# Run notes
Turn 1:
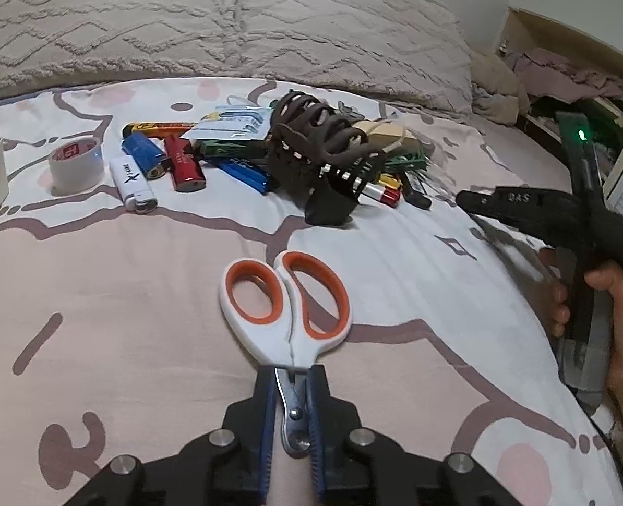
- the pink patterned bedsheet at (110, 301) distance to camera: 12.4 centimeters.
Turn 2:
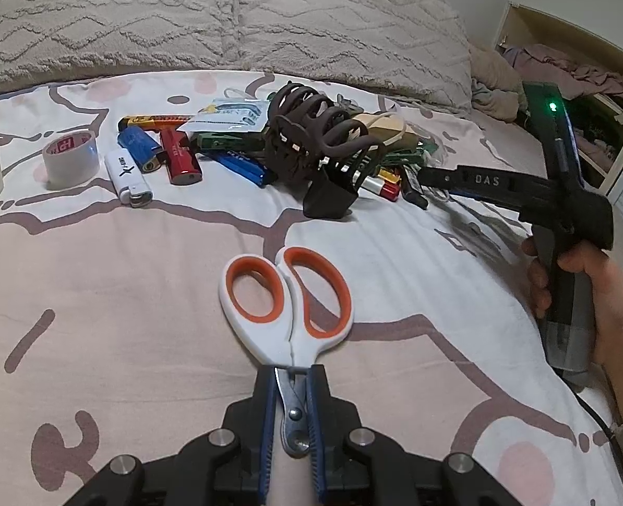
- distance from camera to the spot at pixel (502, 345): 15.4 centimeters.
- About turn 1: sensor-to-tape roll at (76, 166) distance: 17.5 centimeters.
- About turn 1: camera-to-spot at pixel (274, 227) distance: 19.0 centimeters.
